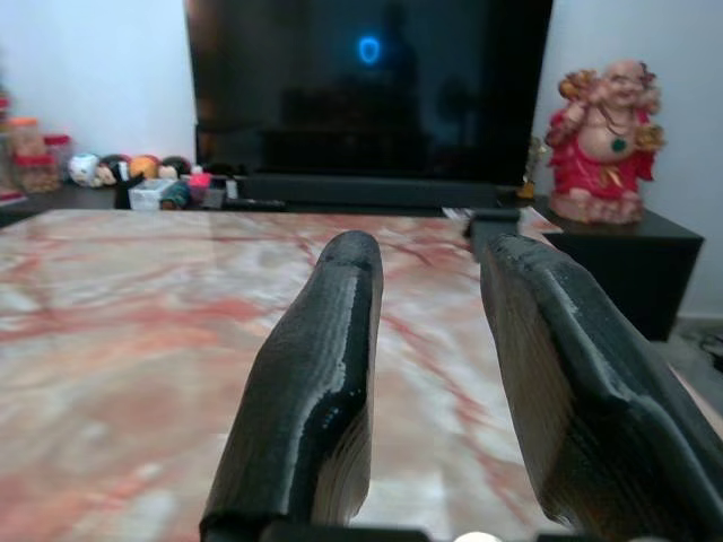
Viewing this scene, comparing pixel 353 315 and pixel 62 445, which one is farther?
pixel 62 445

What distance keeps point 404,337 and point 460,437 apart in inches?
4.72

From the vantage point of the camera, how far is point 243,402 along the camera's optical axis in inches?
2.42

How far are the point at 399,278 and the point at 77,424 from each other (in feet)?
1.074

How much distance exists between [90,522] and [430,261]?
423mm

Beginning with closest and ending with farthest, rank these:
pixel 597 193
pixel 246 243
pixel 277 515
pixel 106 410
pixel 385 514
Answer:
pixel 277 515
pixel 385 514
pixel 106 410
pixel 246 243
pixel 597 193

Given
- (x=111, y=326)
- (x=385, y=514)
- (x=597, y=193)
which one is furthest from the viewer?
(x=597, y=193)

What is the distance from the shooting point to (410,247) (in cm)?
60.8

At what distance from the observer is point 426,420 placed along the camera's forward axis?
1.001 feet

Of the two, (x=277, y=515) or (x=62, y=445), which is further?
(x=62, y=445)

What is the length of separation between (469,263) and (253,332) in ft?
0.921

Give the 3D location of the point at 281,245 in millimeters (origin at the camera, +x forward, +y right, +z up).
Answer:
(610, -106, 28)

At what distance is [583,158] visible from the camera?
3.949ft

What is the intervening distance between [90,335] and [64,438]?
130 mm

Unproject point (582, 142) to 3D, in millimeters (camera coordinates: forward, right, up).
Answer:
(1193, 574, 323)

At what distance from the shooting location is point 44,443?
285 millimetres

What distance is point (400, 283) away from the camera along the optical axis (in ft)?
1.641

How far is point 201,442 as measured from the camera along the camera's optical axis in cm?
28.7

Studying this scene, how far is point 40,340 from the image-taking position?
0.392 meters

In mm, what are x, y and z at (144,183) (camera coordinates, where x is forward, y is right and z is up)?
(1260, -598, 229)

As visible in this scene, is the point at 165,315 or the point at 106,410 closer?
the point at 106,410

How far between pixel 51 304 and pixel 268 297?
21.3 centimetres

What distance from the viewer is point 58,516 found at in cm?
23.8
